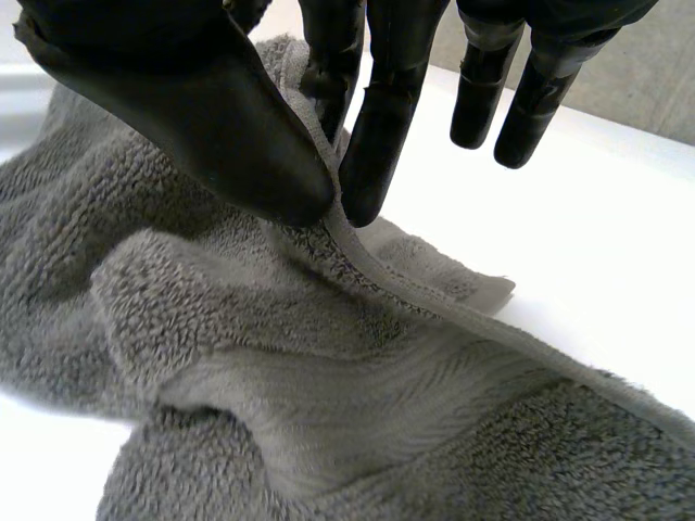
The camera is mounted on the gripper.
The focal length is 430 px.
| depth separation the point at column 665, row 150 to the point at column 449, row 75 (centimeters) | 24 |
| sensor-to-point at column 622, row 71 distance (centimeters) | 60 |
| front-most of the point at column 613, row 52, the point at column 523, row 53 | point at column 613, row 52 |
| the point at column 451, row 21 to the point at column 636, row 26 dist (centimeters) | 32 |
